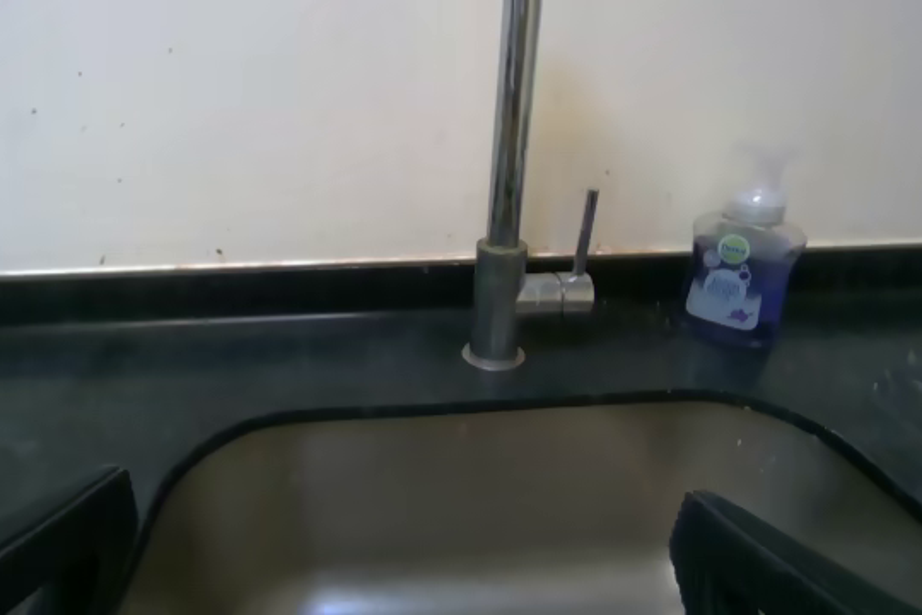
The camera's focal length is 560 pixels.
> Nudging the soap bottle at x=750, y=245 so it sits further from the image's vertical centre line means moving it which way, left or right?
Right
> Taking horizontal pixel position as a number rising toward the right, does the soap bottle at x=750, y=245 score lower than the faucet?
No
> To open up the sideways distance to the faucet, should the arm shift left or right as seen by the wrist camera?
Left
